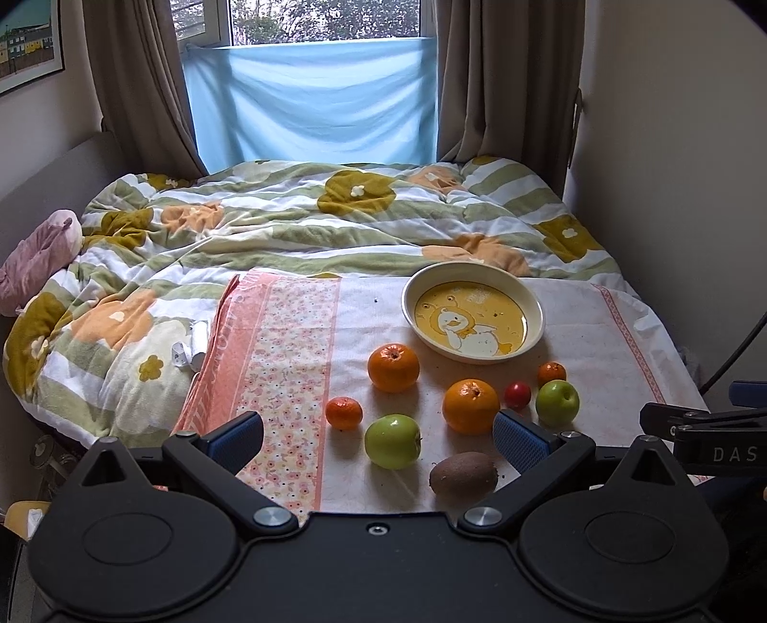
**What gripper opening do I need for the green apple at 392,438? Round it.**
2 in

